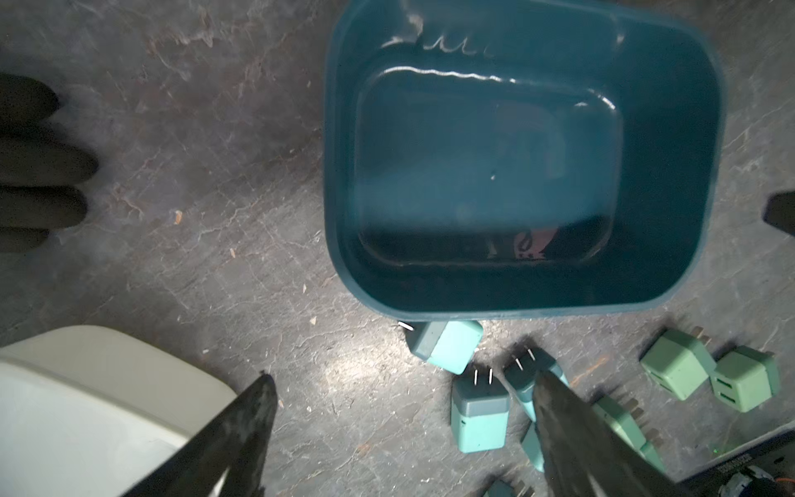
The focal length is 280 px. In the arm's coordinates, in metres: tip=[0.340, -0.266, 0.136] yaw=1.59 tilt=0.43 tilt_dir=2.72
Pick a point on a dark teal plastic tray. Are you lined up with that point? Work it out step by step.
Dark teal plastic tray: at (526, 123)
Going straight down, the gripper lands at: (370, 299)
Gap right in the image ~ 0.121 m
Gap up in the image ~ 0.127 m
Image right, in the arm's axes = (cos(yaw), sin(yaw)) = (cos(1.59), sin(1.59)) = (-0.019, 1.000)
Image up, in the arm's axes = (-sin(yaw), cos(yaw)) = (-1.000, -0.019)
Move = gap right * image right + gap up * image up = 0.121 * (-0.019, 1.000) + 0.127 * (-1.000, -0.019) = (-0.129, 0.119) m
Goal = tip + move = (0.340, -0.266) + (-0.129, 0.119) = (0.211, -0.147) m
Length of the move = sqrt((-0.129)**2 + 0.119**2) = 0.176 m
Lined up (within 0.02 m)? 0.176 >= 0.02, so no
